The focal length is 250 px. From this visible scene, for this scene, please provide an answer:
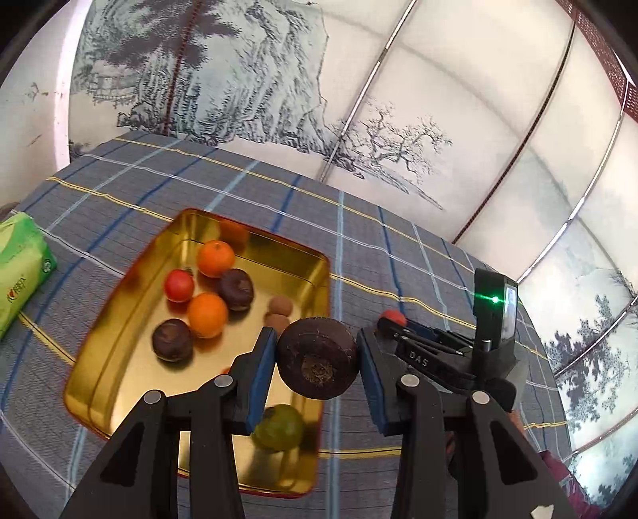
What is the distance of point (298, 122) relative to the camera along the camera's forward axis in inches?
21.72

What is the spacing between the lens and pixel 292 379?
105 mm

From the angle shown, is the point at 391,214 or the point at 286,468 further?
the point at 391,214

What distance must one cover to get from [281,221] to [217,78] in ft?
1.514

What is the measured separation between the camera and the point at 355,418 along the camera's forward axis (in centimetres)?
20.0

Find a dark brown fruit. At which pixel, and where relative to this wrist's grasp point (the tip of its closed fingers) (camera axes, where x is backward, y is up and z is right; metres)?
(317, 362), offset (0.028, -0.005, 0.000)

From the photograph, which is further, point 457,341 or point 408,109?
point 408,109

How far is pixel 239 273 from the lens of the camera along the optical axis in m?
0.231

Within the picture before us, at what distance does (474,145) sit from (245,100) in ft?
2.096

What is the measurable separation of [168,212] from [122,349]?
8.08 inches

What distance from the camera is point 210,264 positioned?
23.0 cm

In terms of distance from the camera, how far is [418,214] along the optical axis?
0.706 metres

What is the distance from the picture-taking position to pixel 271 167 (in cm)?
50.8

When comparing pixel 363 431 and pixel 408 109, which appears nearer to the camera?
pixel 363 431

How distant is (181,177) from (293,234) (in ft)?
0.743

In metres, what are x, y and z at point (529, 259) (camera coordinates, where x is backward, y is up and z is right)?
(-0.761, 0.052, 0.905)

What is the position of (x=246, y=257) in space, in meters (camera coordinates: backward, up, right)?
(-0.284, 0.016, -0.085)

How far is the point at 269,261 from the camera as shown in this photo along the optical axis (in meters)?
0.286
